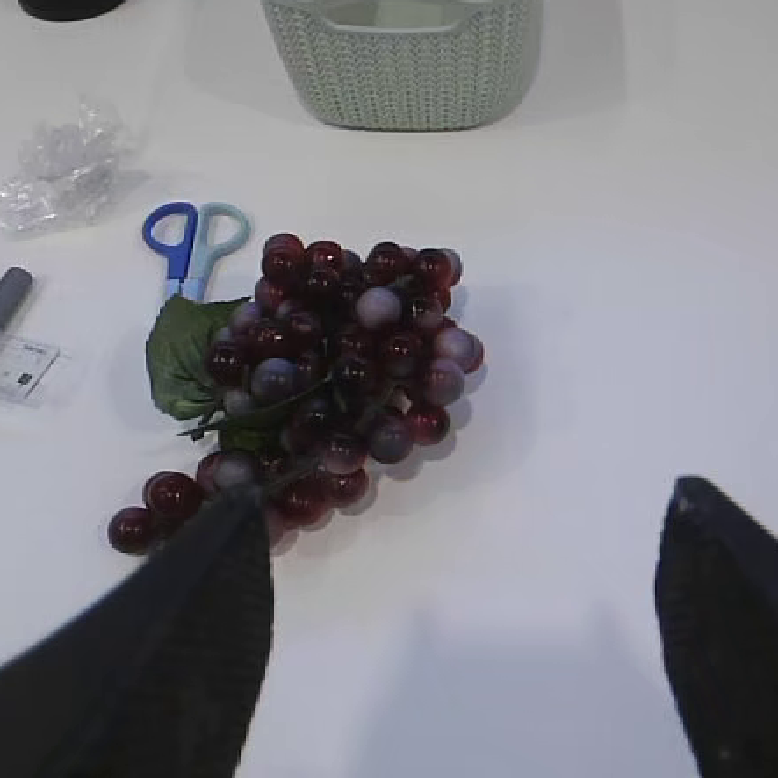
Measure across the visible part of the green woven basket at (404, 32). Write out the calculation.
Actual size ≈ 14.6 cm
Opposite edges: (273, 33), (540, 33)
Size in pixels = 540 - 273 = 267 px
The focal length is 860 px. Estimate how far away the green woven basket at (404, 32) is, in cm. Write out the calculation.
Depth = focal length · actual size / size in pixels = 860 · 14.6 / 267 = 47.0 cm
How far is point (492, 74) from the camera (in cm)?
47.6
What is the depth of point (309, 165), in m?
0.50
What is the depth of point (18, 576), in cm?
35.0
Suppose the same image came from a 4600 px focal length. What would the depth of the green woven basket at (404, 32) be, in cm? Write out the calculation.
Depth = focal length · actual size / size in pixels = 4600 · 14.6 / 267 = 251.5 cm
